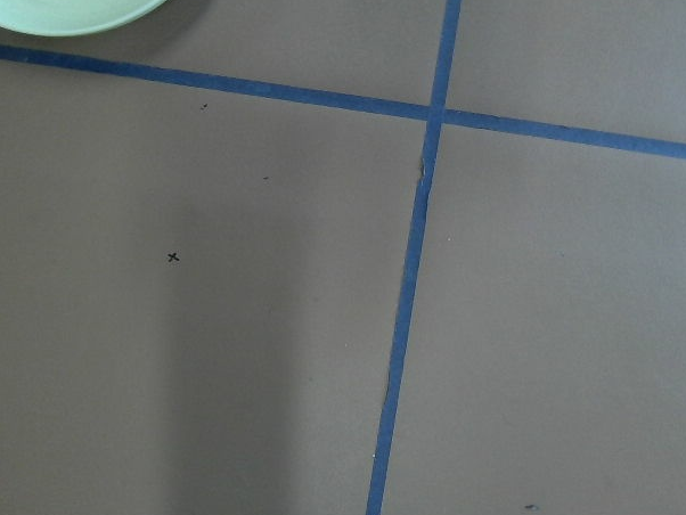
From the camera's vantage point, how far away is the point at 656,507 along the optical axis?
36.9cm

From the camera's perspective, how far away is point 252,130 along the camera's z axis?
0.37 m

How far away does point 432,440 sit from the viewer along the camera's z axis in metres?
0.37

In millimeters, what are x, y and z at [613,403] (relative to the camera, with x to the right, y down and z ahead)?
(189, 103, 367)

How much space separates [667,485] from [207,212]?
14.81 inches

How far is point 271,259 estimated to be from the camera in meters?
0.37

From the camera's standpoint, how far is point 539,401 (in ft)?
1.21

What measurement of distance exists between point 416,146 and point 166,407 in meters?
0.25

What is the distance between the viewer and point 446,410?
37.0cm

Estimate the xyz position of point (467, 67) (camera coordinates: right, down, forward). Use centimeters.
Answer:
(8.5, -13.0, 36.0)

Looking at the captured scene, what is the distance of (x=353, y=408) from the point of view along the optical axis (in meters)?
0.37

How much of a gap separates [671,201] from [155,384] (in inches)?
15.04

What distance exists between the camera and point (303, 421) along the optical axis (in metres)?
0.37

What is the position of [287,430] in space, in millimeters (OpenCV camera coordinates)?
(-39, 122, 374)

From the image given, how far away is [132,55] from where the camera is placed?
1.200 ft

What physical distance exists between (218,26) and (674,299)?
36.7 centimetres

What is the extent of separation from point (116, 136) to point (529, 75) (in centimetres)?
28.8

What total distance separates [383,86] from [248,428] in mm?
258
